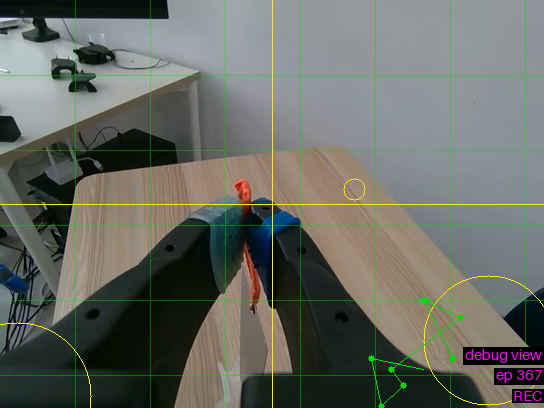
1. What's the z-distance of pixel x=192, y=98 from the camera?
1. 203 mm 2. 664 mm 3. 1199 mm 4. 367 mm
3
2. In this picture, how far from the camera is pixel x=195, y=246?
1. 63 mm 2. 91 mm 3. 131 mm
2
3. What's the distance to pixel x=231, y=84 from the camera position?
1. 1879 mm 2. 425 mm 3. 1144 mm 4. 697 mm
3
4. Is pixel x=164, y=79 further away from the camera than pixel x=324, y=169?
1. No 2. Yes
2
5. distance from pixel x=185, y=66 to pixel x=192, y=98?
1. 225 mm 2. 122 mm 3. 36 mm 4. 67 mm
2
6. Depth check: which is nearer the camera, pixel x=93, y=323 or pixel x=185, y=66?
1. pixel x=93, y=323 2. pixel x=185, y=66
1
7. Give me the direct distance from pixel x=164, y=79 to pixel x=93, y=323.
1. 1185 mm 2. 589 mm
1
